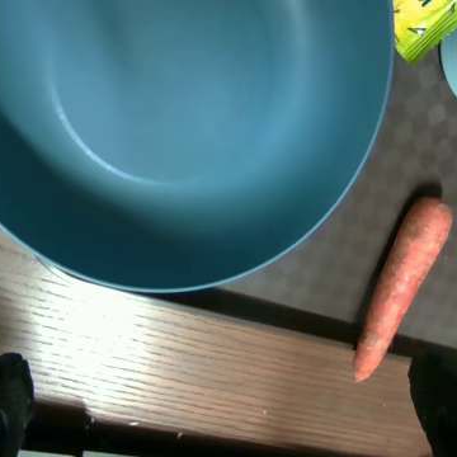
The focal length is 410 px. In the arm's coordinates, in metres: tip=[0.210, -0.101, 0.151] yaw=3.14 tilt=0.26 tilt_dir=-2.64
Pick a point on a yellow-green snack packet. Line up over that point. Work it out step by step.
Yellow-green snack packet: at (427, 18)
Where the gripper would land: (157, 205)
Gap right in the picture ~ 0.135 m
Gap up in the picture ~ 0.097 m
Picture right, in the arm's axes = (cos(yaw), sin(yaw)) = (cos(3.14), sin(3.14)) = (-1.000, 0.002)
Picture up, in the arm's axes = (-sin(yaw), cos(yaw)) = (-0.002, -1.000)
Move = gap right * picture right + gap up * picture up = 0.135 * (-1.000, 0.002) + 0.097 * (-0.002, -1.000) = (-0.135, -0.097) m
Goal = tip + move = (0.210, -0.101) + (-0.135, -0.097) = (0.075, -0.198) m
Distance to move = sqrt((-0.135)**2 + (-0.097)**2) = 0.166 m
Lined up to begin with (within 0.02 m)? 0.166 >= 0.02, so no
